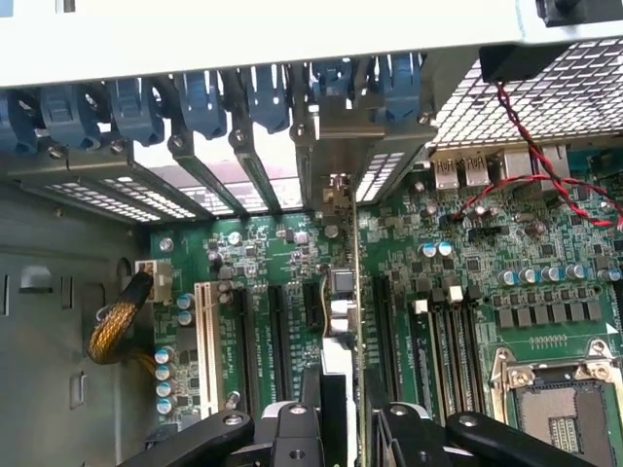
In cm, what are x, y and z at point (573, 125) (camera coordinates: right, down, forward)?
(13.2, -5.6, 18.9)

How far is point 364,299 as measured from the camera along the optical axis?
0.225 metres

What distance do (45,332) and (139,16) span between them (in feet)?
0.411

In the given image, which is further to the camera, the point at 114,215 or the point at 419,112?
the point at 114,215

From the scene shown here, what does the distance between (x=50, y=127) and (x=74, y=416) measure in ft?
0.397

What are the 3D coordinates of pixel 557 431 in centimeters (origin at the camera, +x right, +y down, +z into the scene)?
(14.0, 11.0, 21.5)

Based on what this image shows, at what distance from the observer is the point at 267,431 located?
95mm

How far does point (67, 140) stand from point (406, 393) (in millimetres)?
204

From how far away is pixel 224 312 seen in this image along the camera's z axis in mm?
225

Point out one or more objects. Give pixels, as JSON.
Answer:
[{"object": "yellow braided cable", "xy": [118, 325]}, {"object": "gpu", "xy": [343, 292]}, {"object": "red-black wire", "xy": [537, 157]}]

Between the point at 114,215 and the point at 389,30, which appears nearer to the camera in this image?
the point at 389,30

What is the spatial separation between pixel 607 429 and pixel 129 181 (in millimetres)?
280

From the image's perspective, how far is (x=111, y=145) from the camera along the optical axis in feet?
0.407

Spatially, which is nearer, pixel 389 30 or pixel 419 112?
pixel 389 30

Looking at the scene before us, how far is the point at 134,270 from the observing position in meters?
0.224

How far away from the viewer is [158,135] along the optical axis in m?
0.121

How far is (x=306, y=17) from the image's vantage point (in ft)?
0.286

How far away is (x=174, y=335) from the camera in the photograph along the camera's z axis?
224mm
